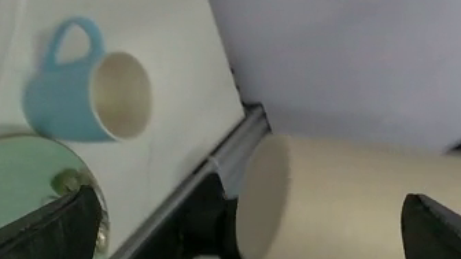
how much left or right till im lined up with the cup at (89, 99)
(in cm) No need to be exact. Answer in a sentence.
The off-center distance of the cup at (89, 99) from the gripper centerline is 15 cm left.
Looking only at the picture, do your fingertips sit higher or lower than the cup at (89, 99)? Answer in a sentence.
The fingertips are lower in the picture.
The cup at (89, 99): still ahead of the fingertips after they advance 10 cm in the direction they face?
yes
